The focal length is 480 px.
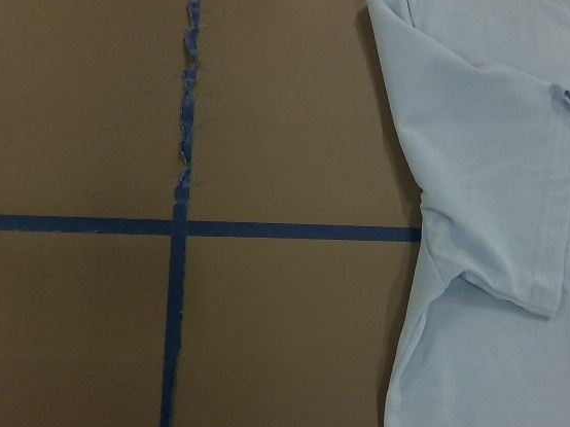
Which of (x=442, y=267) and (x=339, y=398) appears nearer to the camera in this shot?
(x=339, y=398)

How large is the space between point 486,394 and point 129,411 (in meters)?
0.22

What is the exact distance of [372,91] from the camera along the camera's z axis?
0.35m

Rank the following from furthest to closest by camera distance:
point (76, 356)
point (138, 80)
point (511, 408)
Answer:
point (138, 80)
point (511, 408)
point (76, 356)

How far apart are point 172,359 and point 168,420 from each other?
34 millimetres

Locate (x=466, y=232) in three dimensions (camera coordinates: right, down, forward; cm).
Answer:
(12.3, 1.3, 32.2)

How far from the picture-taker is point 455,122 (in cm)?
35.4

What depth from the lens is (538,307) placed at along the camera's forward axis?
32.1 centimetres

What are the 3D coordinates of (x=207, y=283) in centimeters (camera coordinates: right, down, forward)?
(-4.9, 4.4, 30.0)

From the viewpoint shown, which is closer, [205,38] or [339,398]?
[339,398]

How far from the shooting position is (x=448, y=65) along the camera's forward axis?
36.2cm

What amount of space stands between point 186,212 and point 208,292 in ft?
0.18

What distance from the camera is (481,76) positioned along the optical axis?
14.39 inches

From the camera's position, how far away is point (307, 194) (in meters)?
0.32

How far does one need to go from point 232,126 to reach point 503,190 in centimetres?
19.8

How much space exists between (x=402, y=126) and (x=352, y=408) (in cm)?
19.6

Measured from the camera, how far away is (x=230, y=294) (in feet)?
0.98

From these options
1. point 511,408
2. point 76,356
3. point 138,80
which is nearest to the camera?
point 76,356

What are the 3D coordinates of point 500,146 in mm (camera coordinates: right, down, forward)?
(159, -49, 353)

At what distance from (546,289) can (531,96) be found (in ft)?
0.49

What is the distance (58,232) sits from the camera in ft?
0.97

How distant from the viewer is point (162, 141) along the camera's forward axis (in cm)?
32.1
